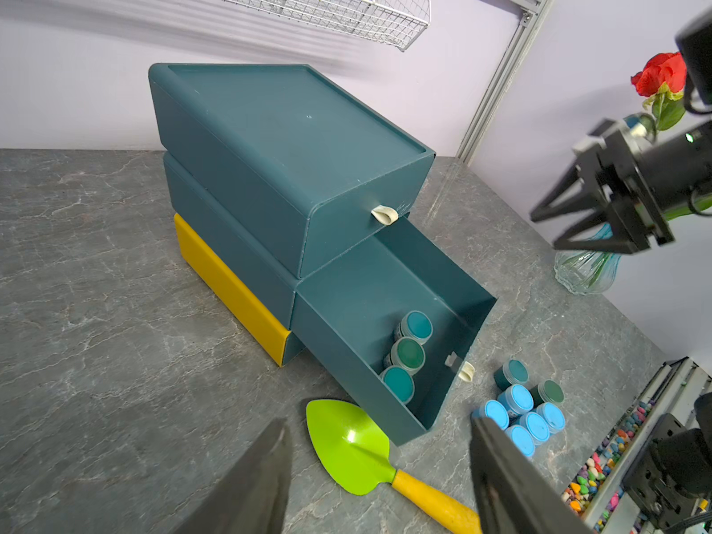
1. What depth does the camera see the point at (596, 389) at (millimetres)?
About 468 mm.
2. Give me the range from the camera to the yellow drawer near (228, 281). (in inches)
13.4 in or so.
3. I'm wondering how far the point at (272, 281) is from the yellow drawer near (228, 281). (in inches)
Estimated: 3.5 in.
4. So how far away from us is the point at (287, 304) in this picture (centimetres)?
28.0 cm from the camera.
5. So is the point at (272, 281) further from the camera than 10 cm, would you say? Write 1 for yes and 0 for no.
1
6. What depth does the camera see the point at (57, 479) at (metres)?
Close to 0.259 m.
